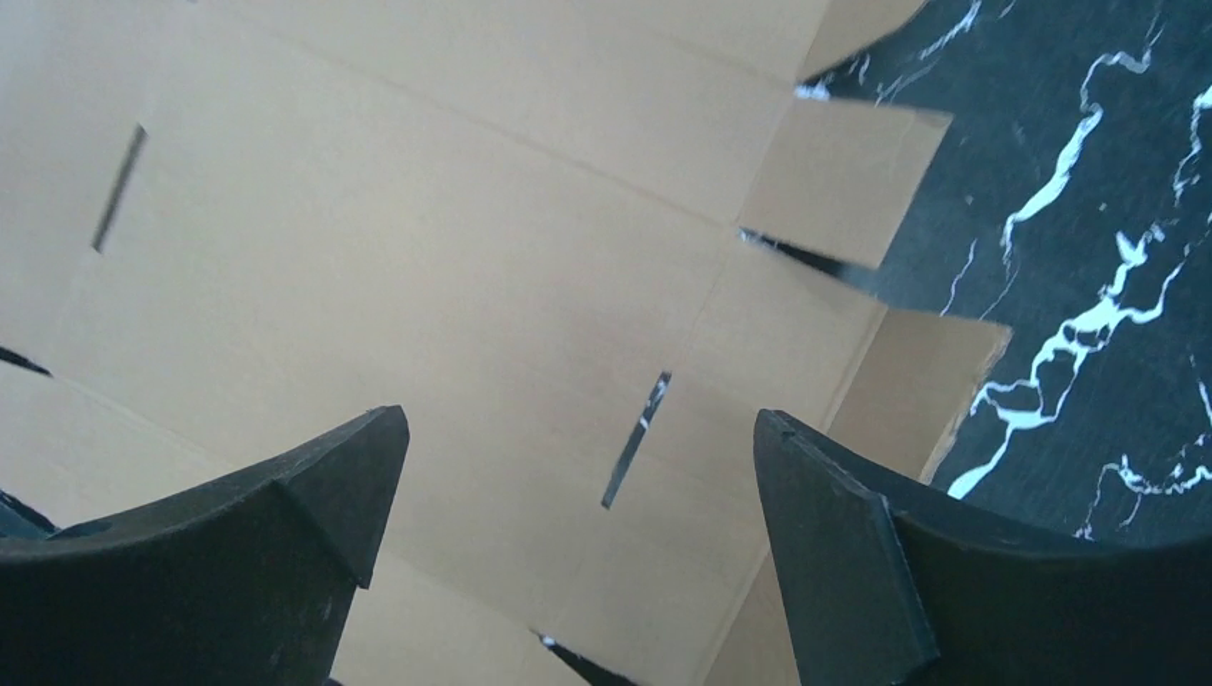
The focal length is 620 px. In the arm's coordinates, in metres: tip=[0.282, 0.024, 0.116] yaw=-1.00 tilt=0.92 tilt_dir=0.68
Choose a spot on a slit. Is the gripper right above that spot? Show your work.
Slit: at (662, 379)
Spot straight below the gripper: (618, 402)
Error right in the image ≈ 0.017 m
Error up in the image ≈ 0.009 m
Image right, in the arm's axes = (cos(yaw), sin(yaw)) = (cos(-1.00), sin(-1.00)) = (0.540, -0.841)
Image up, in the arm's axes = (-sin(yaw), cos(yaw)) = (0.841, 0.540)
Move = error right * image right + error up * image up = 0.017 * (0.540, -0.841) + 0.009 * (0.841, 0.540) = (0.017, -0.009) m
Goal = tip + move = (0.282, 0.024) + (0.017, -0.009) = (0.299, 0.015) m
Length of the move = sqrt(0.017^2 + (-0.009)^2) = 0.019 m
Lined up (within 0.02 m)? 0.019 < 0.02, so yes
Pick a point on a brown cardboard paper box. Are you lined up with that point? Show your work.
Brown cardboard paper box: at (443, 192)
Spot straight below the gripper: (618, 402)
Error right in the image ≈ -0.073 m
Error up in the image ≈ 0.087 m
Image right, in the arm's axes = (cos(yaw), sin(yaw)) = (cos(-1.00), sin(-1.00)) = (0.540, -0.841)
Image up, in the arm's axes = (-sin(yaw), cos(yaw)) = (0.841, 0.540)
Move = error right * image right + error up * image up = -0.073 * (0.540, -0.841) + 0.087 * (0.841, 0.540) = (0.034, 0.108) m
Goal = tip + move = (0.282, 0.024) + (0.034, 0.108) = (0.316, 0.132) m
Length of the move = sqrt(0.034^2 + 0.108^2) = 0.113 m
Lined up (within 0.02 m)? 0.113 >= 0.02, so no
